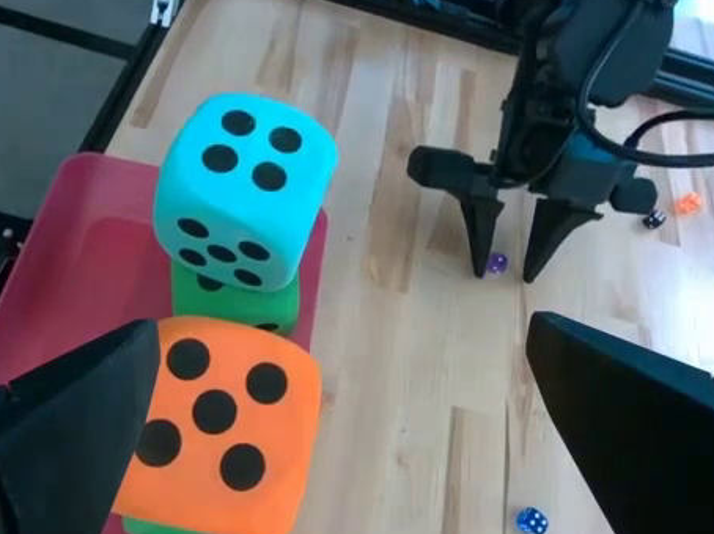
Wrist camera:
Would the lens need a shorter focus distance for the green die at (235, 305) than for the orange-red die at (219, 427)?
no
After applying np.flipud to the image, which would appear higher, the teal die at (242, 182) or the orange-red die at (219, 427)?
the orange-red die
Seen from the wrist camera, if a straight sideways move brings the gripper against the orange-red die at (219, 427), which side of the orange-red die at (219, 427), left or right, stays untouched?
left
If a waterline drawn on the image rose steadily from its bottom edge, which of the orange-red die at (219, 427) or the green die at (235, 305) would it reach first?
the orange-red die
